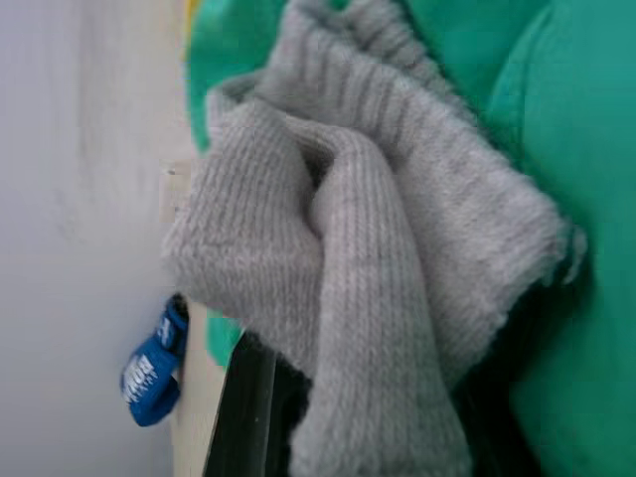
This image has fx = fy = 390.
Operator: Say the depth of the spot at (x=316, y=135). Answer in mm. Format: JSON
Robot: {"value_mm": 68}
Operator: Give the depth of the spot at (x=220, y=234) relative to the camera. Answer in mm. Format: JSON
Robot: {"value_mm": 57}
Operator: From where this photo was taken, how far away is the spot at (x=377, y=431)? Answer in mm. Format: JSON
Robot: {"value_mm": 67}
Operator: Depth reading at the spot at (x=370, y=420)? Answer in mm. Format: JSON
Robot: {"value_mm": 67}
